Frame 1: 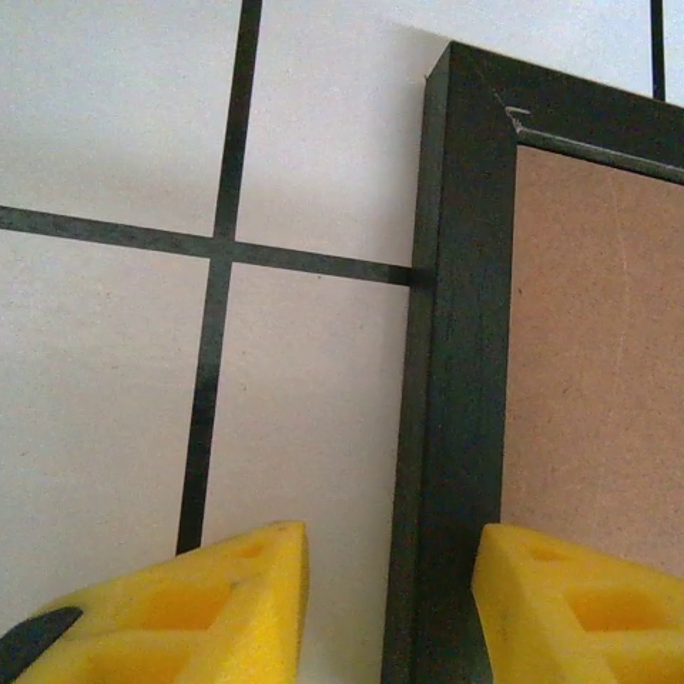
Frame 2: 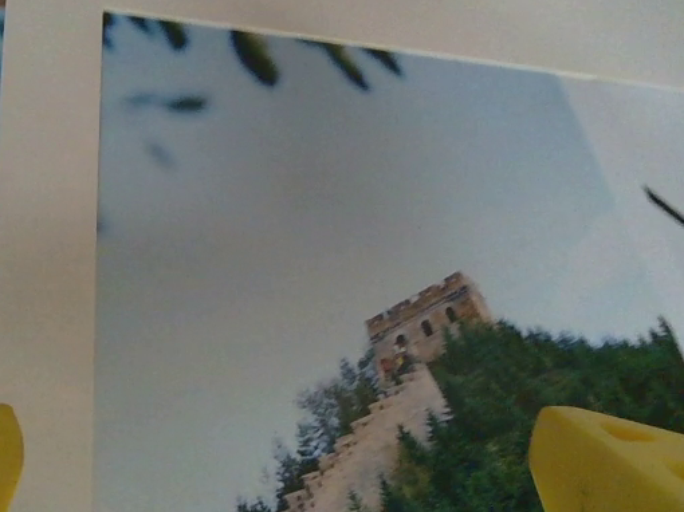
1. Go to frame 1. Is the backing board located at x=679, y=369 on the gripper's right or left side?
My answer: right.
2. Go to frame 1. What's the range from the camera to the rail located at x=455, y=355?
Depth: 98 mm.
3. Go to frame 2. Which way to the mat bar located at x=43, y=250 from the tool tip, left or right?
Left for the mat bar located at x=43, y=250.
